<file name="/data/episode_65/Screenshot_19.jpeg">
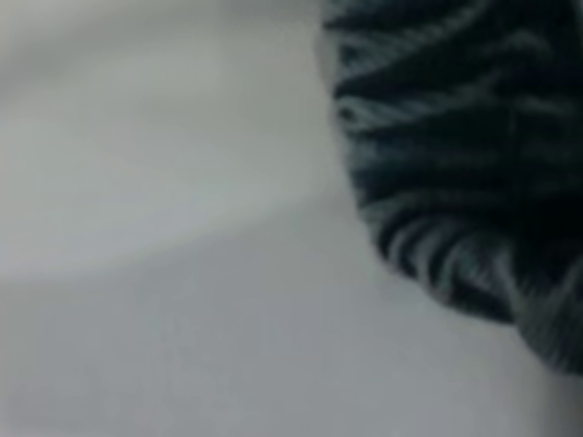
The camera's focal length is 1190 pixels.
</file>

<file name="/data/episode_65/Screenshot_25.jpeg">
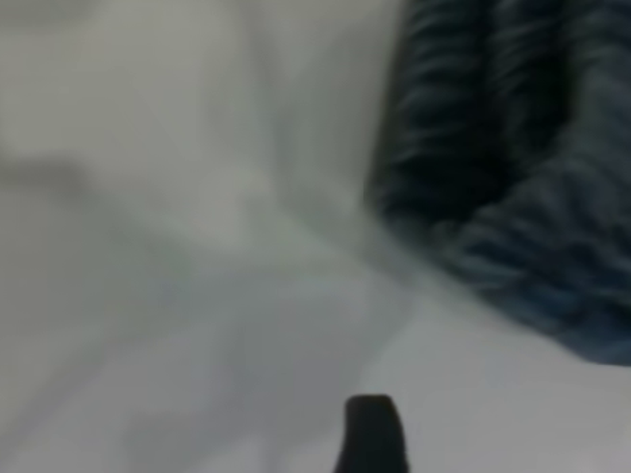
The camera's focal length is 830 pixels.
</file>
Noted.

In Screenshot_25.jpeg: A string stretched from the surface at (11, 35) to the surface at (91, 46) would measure 1.2 cm.
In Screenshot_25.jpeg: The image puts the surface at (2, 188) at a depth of 12.3 cm.
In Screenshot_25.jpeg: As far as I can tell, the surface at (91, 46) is 12.7 cm from the camera.
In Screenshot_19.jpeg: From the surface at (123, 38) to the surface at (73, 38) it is 0.5 cm.
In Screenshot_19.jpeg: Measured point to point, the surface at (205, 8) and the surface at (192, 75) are 0.7 cm apart.
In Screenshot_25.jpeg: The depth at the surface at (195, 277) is 13.8 cm.
